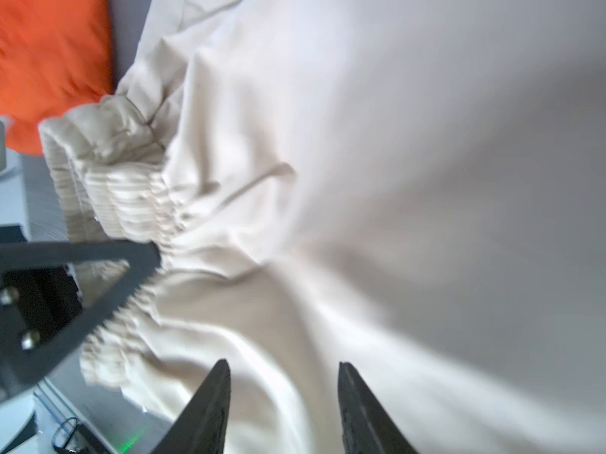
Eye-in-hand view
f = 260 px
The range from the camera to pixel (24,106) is 27.1 cm.
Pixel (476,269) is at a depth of 13.0 cm.
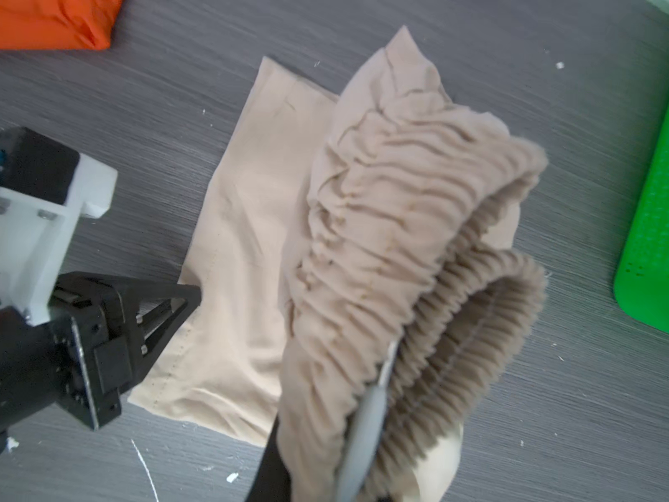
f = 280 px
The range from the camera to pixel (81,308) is 15.3 cm.
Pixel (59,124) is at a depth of 23.8 cm.
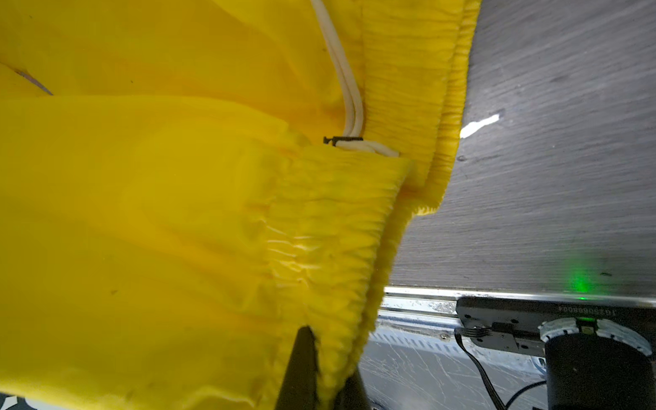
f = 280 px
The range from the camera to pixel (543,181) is 16.5 cm.
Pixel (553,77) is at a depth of 13.0 cm.
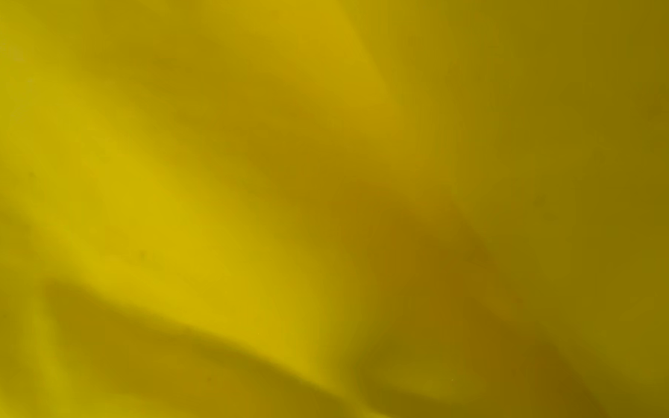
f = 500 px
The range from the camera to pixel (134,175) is 10.8 cm.
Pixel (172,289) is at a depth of 11.7 cm.
